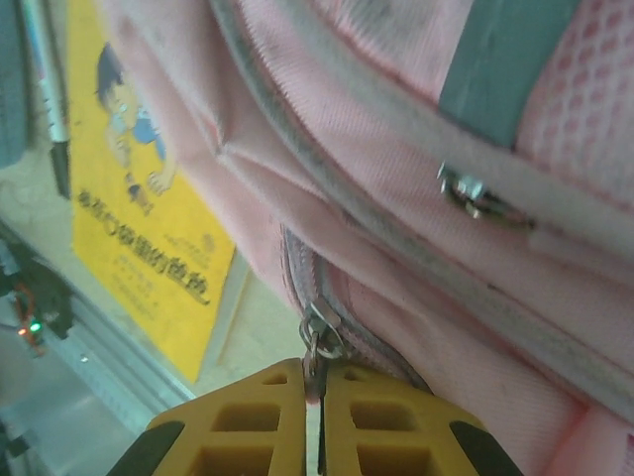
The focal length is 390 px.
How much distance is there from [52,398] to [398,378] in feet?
1.843

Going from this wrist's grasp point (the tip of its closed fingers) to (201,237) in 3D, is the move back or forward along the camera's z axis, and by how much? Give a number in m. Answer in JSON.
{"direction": "forward", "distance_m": 0.095}

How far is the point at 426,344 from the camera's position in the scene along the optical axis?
7.6 cm

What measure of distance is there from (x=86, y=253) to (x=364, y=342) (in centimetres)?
25.6

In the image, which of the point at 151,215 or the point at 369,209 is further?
the point at 151,215

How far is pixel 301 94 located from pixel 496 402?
69mm

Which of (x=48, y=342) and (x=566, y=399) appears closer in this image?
(x=566, y=399)

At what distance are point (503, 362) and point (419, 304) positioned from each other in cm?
1.8

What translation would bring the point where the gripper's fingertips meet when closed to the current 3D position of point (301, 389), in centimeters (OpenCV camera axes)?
(-0.3, -0.4, -1.9)

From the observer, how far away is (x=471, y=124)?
62mm

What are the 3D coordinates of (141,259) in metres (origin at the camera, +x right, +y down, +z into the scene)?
(-0.103, 0.014, 0.231)

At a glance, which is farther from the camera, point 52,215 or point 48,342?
point 48,342

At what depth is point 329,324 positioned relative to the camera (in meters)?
0.084

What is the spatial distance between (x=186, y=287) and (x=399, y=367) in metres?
0.159

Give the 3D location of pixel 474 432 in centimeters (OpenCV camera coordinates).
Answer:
(2.5, 3.1, 6.1)

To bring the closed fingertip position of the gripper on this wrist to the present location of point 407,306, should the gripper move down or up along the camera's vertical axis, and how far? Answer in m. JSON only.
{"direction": "up", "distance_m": 0.020}

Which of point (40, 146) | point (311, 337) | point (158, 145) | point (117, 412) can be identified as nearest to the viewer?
point (311, 337)

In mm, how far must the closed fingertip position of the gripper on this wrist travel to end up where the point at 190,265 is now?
129

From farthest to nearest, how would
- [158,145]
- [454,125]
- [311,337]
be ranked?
[158,145], [311,337], [454,125]

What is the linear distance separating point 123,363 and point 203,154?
0.293 m

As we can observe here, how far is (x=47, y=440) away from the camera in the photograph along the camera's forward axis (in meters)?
0.589

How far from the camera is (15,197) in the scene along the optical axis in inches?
13.41

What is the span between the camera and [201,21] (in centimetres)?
8.4

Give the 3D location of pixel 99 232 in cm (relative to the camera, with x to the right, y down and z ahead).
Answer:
(-13.9, -0.2, 25.1)

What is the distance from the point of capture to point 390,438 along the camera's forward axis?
2.35 inches

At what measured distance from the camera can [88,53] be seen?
19.5cm

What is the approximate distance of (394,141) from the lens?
70 mm
